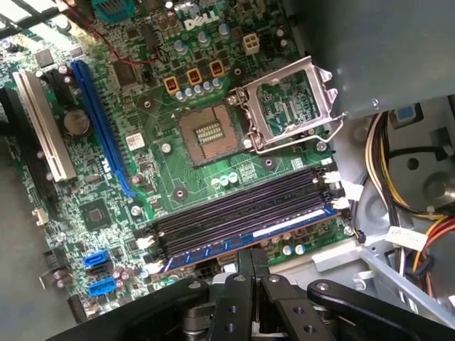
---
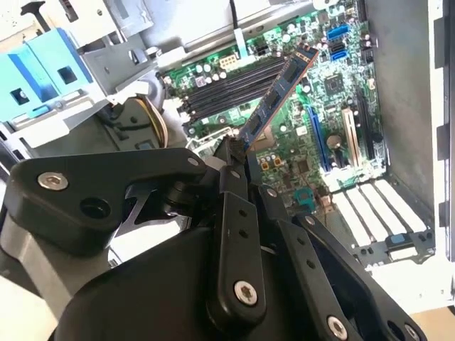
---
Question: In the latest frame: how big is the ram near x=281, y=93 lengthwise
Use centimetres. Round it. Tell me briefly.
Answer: 6 cm or so.

